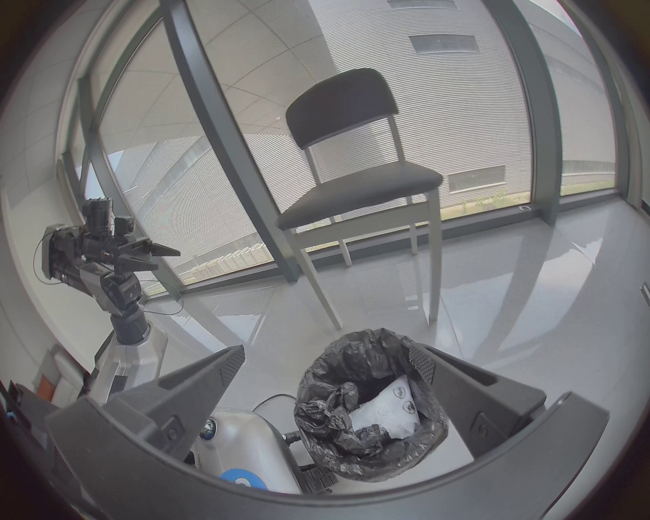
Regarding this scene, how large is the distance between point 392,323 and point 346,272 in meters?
0.358

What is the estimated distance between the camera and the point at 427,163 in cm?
66.1

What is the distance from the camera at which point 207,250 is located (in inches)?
43.63

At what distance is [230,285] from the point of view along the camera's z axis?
119.1 centimetres

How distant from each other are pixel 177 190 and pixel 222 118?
23.59 inches

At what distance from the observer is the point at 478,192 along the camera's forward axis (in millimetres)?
665

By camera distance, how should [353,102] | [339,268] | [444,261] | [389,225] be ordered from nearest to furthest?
1. [389,225]
2. [353,102]
3. [444,261]
4. [339,268]

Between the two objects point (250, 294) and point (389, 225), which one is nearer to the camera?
point (389, 225)

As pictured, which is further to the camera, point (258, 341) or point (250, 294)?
point (250, 294)

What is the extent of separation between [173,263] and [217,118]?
130.5cm

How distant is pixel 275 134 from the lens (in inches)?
26.73

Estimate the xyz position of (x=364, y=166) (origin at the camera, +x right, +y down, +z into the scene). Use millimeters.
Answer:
(179, -415, 710)

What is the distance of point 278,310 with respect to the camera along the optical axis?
0.808 m

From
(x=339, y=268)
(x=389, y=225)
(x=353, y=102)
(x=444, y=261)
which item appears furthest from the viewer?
(x=339, y=268)

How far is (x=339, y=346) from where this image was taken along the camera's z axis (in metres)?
0.301

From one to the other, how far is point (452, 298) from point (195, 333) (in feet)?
4.384

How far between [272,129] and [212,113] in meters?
0.277

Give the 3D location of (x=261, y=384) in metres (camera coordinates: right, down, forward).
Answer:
(-0.219, 0.434, 0.517)

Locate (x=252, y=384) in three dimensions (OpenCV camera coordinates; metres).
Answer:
(-0.260, 0.447, 0.528)

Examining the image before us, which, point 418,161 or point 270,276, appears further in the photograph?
point 270,276

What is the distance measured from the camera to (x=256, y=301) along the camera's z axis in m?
0.926

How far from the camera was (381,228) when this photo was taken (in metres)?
0.361

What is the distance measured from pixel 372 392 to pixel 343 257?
677 millimetres
